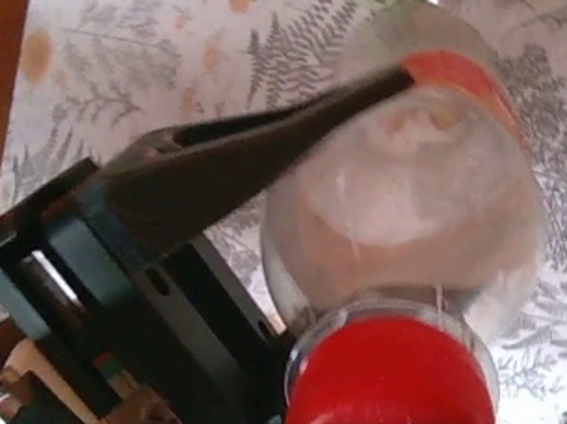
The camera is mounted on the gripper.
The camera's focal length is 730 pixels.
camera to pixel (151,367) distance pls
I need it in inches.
6.3 inches

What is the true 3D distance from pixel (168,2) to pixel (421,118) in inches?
15.6 inches

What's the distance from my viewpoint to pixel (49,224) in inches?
6.1 inches

